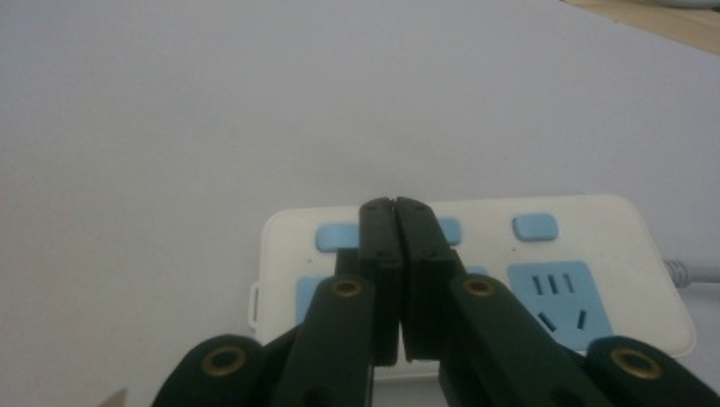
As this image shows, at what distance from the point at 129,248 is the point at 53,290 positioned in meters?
0.036

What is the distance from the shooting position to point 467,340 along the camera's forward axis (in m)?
0.064

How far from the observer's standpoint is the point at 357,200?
19.6 cm

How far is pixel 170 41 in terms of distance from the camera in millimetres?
252

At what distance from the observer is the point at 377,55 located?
9.81 inches

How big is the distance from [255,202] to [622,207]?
0.175 meters

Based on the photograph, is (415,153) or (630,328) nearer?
(630,328)

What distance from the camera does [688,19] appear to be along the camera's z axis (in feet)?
1.026

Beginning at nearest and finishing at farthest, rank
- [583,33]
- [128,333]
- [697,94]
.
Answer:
[128,333], [697,94], [583,33]

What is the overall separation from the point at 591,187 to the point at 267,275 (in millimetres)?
179

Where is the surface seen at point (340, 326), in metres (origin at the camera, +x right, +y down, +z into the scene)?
(-0.003, 0.020, 0.062)

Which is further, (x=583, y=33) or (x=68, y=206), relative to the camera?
(x=583, y=33)

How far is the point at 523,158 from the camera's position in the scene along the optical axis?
8.33 inches

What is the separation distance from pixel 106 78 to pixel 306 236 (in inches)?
7.38

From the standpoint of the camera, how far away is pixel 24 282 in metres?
0.172

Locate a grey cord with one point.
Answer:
(691, 272)

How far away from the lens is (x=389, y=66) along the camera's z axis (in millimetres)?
244

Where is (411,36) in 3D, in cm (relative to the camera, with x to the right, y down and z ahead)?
(3.8, -11.9, 25.9)
